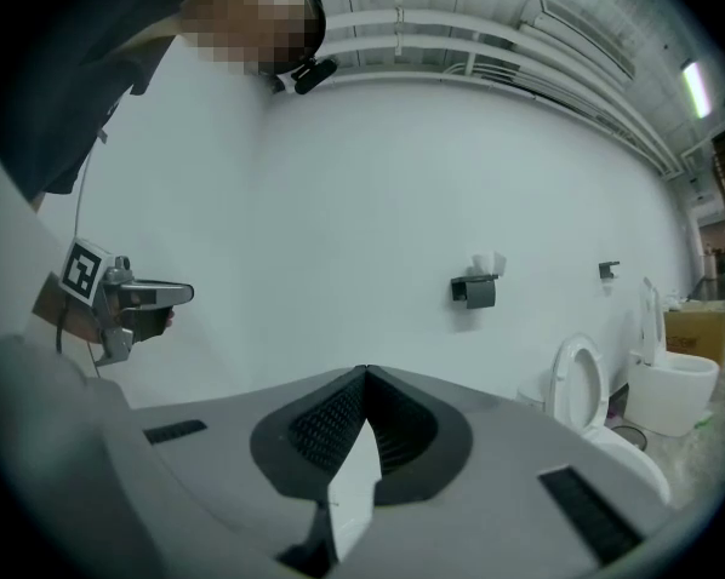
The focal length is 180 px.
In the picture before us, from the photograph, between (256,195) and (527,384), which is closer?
(527,384)

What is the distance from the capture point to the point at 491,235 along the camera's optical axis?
0.762 meters

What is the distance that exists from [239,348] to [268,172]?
40.56 inches

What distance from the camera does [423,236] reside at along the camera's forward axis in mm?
805

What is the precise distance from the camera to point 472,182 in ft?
2.573

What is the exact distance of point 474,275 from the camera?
68.8 centimetres

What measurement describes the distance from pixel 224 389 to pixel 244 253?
713mm

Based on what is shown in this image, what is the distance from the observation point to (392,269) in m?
0.816

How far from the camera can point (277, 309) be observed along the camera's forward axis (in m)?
0.872

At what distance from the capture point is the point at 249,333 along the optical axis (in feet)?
2.900

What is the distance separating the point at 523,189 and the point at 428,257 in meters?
0.746

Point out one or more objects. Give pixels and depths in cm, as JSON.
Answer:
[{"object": "paper holder", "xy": [474, 288], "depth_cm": 66.8}]

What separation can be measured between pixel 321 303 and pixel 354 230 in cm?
38.0

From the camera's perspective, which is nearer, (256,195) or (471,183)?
(471,183)

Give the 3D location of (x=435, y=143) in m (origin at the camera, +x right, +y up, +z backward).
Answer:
(0.414, 0.834, -0.817)

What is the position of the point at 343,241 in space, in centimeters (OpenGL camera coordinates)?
(-9.1, 22.9, -85.0)

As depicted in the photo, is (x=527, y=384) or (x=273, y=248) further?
(x=273, y=248)

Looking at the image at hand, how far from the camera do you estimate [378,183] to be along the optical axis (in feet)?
2.766
